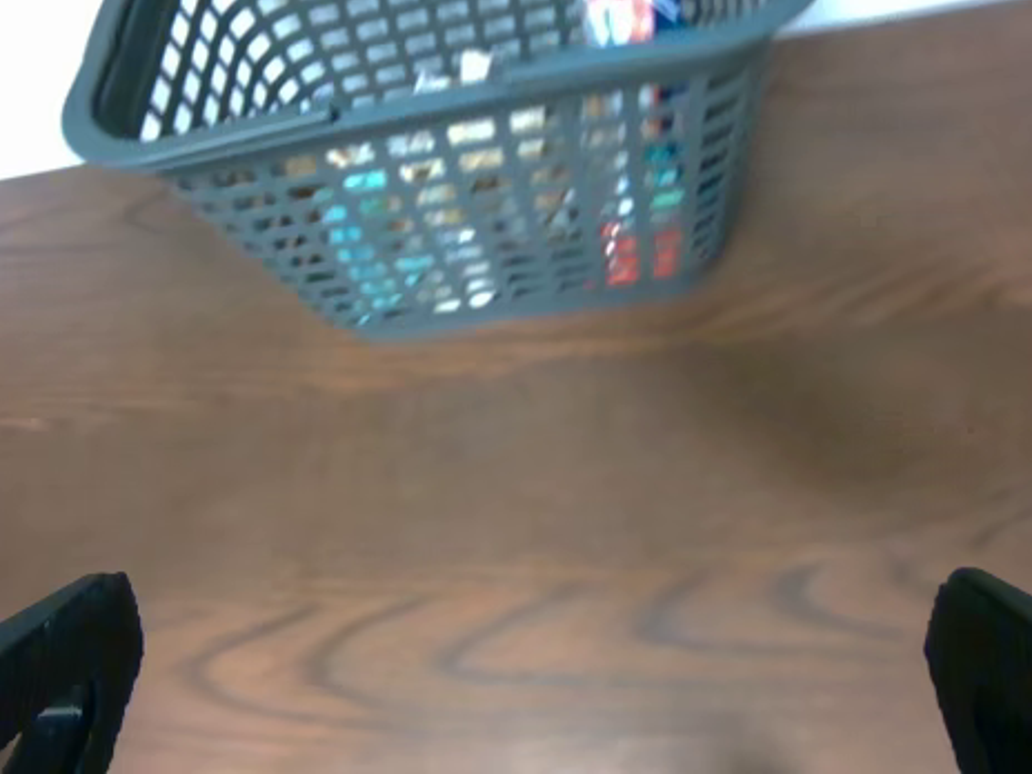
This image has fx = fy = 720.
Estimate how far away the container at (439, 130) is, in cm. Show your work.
Real span ≈ 39.1 cm
Edges: (81, 155), (743, 155)
Span in the image = 743 - 81 = 662 px
Distance from the camera = focal length * real span / span in the image = 720 * 39.1 / 662 = 42.5 cm
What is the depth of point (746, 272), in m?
0.606
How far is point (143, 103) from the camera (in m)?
0.463
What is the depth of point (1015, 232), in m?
0.577
